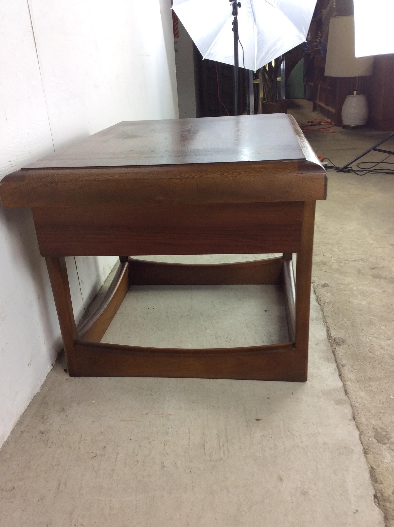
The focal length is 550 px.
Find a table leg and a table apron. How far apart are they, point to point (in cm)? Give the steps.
Table leg: at (303, 290), depth ≈ 115.3 cm
Table apron: at (171, 229), depth ≈ 111.5 cm
Gap in the image plane ≈ 30.2 cm
Depth gap = 115.3 − 111.5 = 3.8 cm
Straight-line distance = √(gap in the image plane² + depth gap²) = √(30.2² + 3.8²) = 30.4 cm
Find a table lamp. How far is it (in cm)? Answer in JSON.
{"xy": [347, 68], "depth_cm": 308.4}
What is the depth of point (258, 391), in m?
1.196
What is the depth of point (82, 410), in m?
1.175
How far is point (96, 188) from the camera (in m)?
1.078
